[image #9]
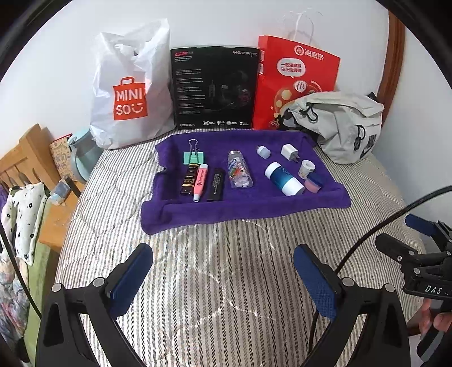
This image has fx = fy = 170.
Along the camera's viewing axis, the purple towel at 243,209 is 27 centimeters out.
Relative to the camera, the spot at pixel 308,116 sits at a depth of 34 centimeters.
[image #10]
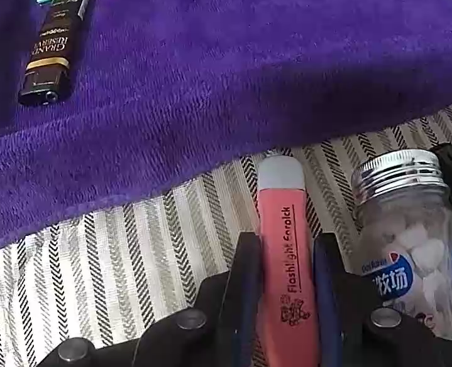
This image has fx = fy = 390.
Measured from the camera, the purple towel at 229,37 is 17 centimeters away.
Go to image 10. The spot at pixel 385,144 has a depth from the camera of 15 centimeters.
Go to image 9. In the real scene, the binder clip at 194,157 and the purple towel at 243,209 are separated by 16 centimeters, point to point.
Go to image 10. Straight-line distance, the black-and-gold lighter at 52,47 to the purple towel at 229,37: 9 centimeters.
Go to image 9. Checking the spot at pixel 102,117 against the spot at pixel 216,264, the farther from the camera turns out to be the spot at pixel 102,117.
